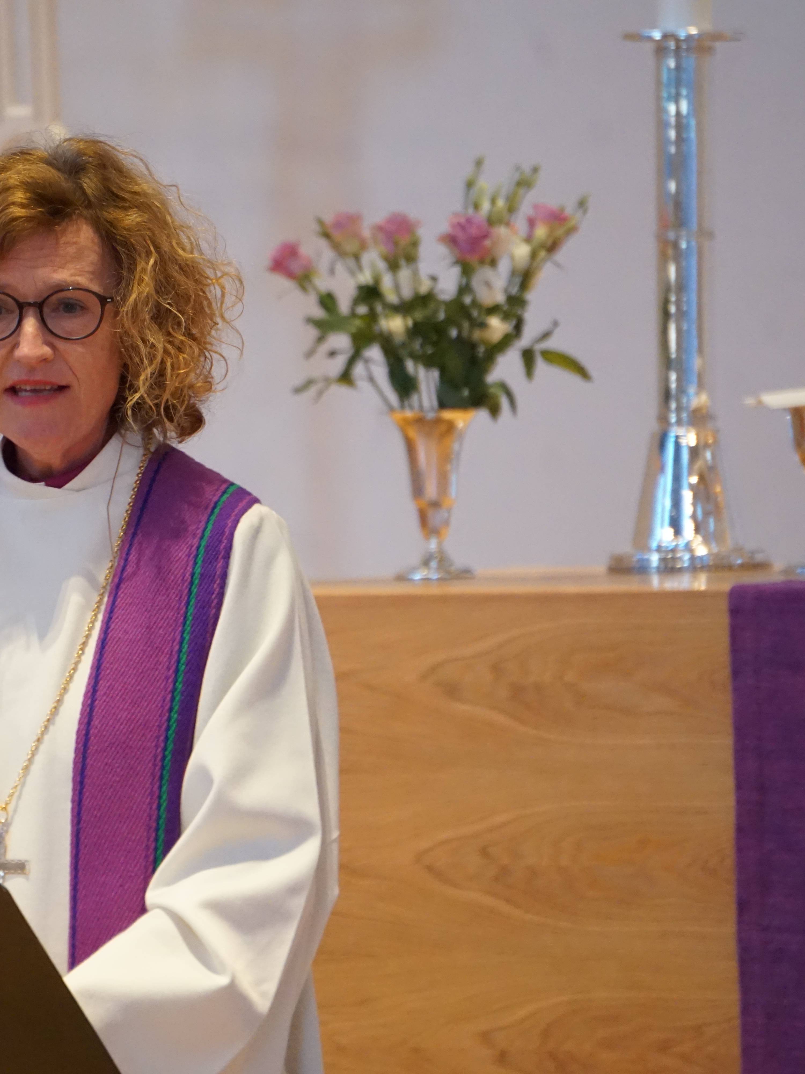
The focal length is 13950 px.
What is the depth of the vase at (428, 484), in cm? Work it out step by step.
Edges: (439, 409), (445, 580)
Actual size ≈ 16.2 cm
Size in pixels = √((445 - 439)² + (580 - 409)²) = 171 px
Distance = focal length × actual size / size in pixels = 13950 × 16.2 / 171 = 1321.6 cm
